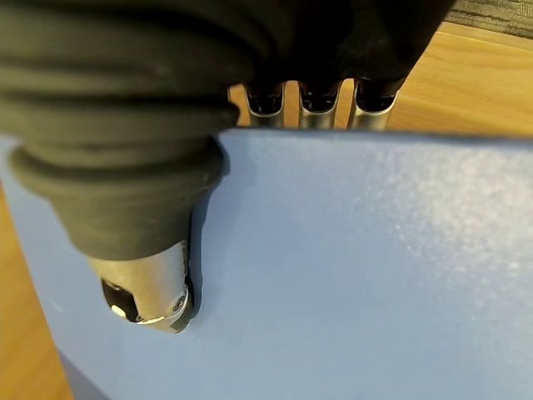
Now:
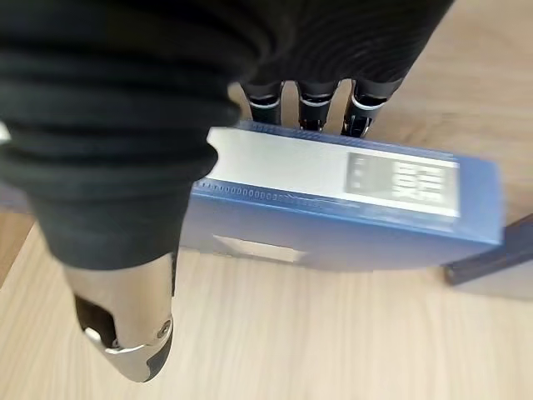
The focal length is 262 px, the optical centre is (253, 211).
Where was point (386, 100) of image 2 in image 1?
on the gripper
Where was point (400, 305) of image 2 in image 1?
out of view
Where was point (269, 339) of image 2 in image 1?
out of view
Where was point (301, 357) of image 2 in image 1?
out of view
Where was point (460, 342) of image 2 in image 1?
out of view
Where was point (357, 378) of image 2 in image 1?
out of view
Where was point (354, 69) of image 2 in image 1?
on the gripper
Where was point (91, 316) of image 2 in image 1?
on the gripper
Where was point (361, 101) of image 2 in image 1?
on the gripper
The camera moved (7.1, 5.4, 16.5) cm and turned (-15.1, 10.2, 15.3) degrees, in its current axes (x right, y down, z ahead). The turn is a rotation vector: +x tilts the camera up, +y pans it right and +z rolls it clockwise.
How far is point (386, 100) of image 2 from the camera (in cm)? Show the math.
Same point in image 1: it moves with the camera, so can't triangulate
Depth ≈ 12.0 cm
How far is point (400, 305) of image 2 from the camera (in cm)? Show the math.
Same point in image 1: out of view, so can't triangulate
Depth ≈ 32.3 cm
